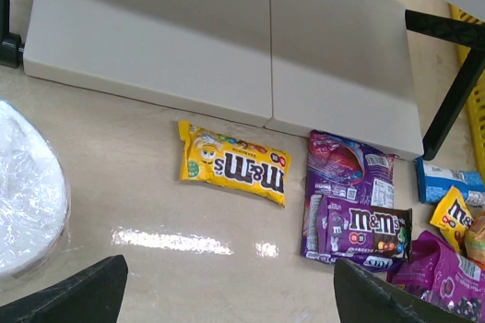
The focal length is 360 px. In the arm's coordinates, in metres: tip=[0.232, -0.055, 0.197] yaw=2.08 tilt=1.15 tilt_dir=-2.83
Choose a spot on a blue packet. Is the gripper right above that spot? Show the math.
Blue packet: pixel (436, 181)
Spot straight below the gripper: (147, 284)
Offset right in the image: about 0.369 m
Offset up in the image: about 0.144 m
Image right, in the arm's axes = (cos(yaw), sin(yaw)) = (cos(2.08), sin(2.08)) = (-0.487, 0.873)
Image up, in the arm's axes = (-sin(yaw), cos(yaw)) = (-0.873, -0.487)
Move = offset right * image right + offset up * image up = 0.369 * (-0.487, 0.873) + 0.144 * (-0.873, -0.487) = (-0.305, 0.252) m
Target = tip + move = (0.232, -0.055) + (-0.305, 0.252) = (-0.073, 0.197) m
Length of the move = sqrt((-0.305)^2 + 0.252^2) = 0.396 m
Lined up (within 0.02 m)? 0.396 >= 0.02, so no
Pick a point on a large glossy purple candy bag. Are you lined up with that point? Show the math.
Large glossy purple candy bag: pixel (440, 276)
Spot straight below the gripper: (147, 284)
Offset right in the image: about 0.301 m
Offset up in the image: about 0.013 m
Image right, in the arm's axes = (cos(yaw), sin(yaw)) = (cos(2.08), sin(2.08)) = (-0.487, 0.873)
Image up, in the arm's axes = (-sin(yaw), cos(yaw)) = (-0.873, -0.487)
Move = offset right * image right + offset up * image up = 0.301 * (-0.487, 0.873) + 0.013 * (-0.873, -0.487) = (-0.158, 0.256) m
Target = tip + move = (0.232, -0.055) + (-0.158, 0.256) = (0.074, 0.201) m
Length of the move = sqrt((-0.158)^2 + 0.256^2) = 0.301 m
Lined up (within 0.02 m)? 0.301 >= 0.02, so no
